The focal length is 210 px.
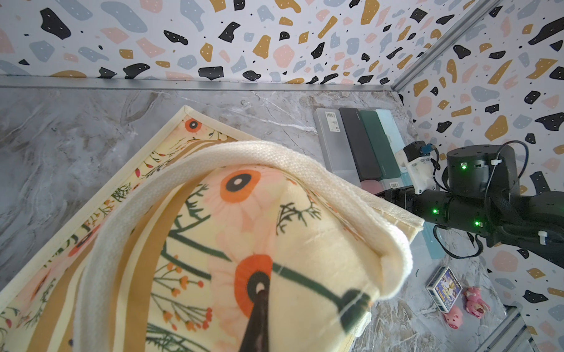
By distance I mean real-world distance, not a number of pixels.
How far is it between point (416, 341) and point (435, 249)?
22.7 centimetres

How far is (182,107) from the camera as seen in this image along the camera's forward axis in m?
0.426

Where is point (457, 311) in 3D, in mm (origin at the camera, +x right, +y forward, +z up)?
(423, 508, -307)

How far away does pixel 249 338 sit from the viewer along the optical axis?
0.076m

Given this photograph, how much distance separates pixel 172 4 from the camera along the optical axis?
1.125 feet

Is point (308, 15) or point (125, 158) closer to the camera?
point (125, 158)

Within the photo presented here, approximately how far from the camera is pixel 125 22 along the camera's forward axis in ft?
1.122

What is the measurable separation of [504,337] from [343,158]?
0.620 meters

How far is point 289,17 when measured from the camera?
43.6 centimetres

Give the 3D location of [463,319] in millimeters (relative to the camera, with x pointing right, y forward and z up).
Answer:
(449, 521, -333)

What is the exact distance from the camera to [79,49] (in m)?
0.349

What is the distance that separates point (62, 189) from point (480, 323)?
0.933 m

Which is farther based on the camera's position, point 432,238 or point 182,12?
point 432,238

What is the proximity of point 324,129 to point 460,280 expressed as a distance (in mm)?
526

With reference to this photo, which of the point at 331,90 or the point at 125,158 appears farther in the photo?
the point at 331,90

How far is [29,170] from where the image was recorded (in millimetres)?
297

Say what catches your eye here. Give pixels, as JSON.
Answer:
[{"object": "thick handle", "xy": [270, 156]}]

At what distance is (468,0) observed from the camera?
0.567 metres
